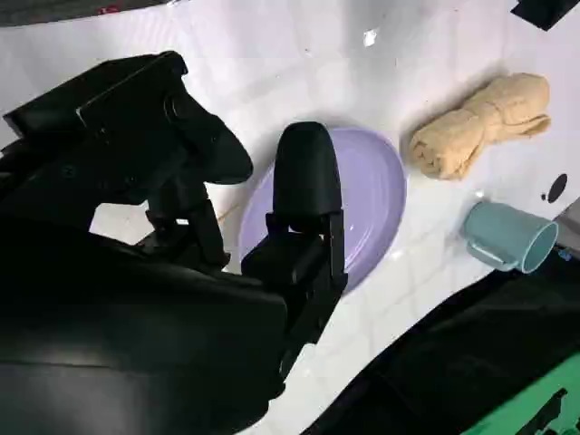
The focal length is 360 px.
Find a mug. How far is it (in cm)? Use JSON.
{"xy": [506, 237], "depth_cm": 44.5}
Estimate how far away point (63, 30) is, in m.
0.205
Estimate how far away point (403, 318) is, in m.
0.503
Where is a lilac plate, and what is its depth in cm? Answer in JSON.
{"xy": [373, 181], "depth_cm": 36.4}
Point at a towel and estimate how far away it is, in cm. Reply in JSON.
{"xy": [506, 111], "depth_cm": 35.9}
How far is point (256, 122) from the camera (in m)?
0.281
